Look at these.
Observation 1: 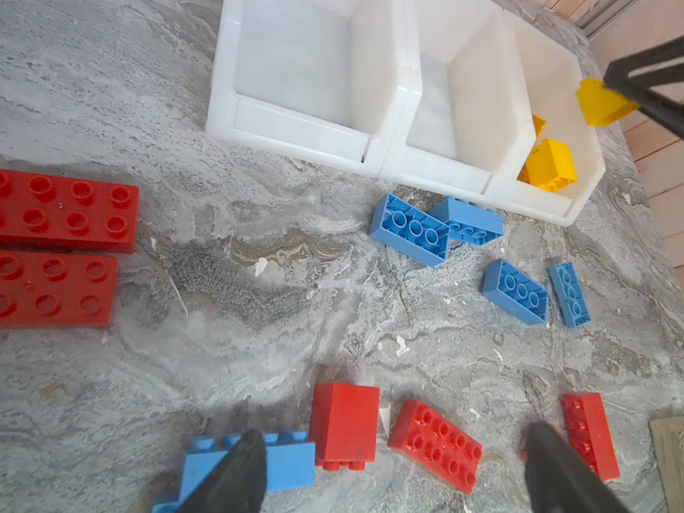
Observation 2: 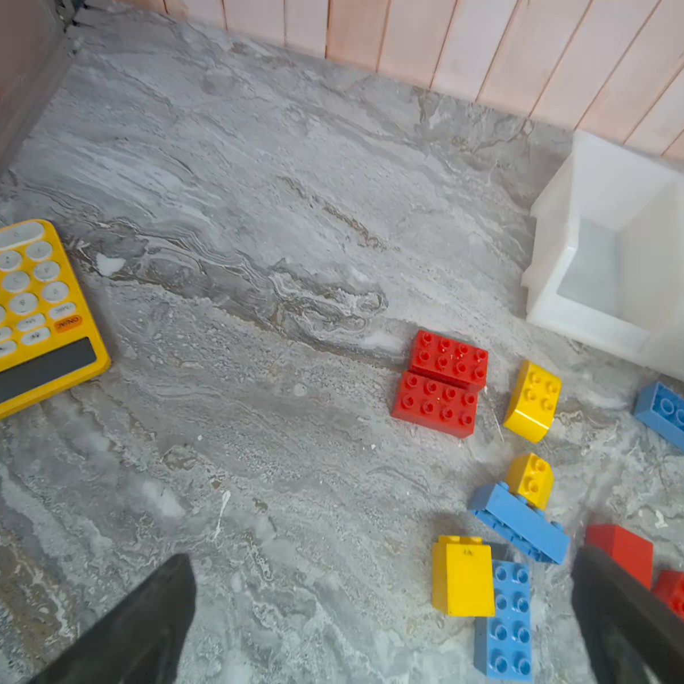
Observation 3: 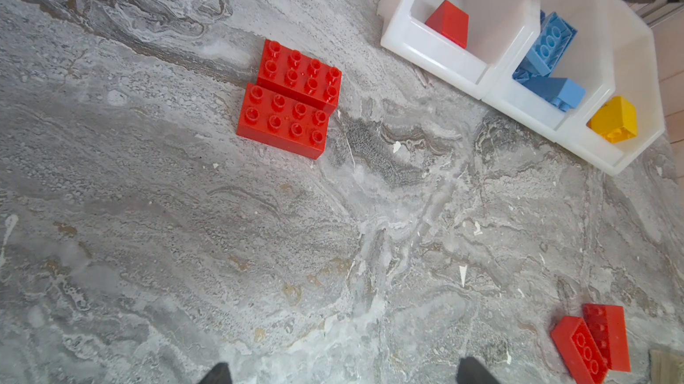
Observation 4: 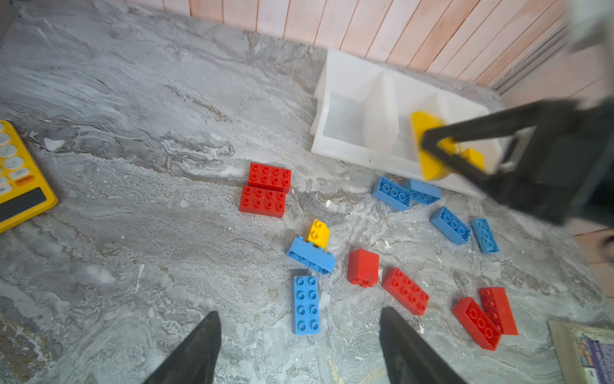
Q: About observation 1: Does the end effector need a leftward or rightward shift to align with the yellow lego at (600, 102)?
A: right
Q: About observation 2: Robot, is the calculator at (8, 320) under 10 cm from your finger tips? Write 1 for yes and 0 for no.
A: 0
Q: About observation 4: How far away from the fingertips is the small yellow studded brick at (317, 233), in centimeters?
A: 21.2
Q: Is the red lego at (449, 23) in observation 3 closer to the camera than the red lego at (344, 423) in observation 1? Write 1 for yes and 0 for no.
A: 0
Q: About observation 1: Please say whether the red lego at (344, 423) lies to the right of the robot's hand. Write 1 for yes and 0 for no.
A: 0
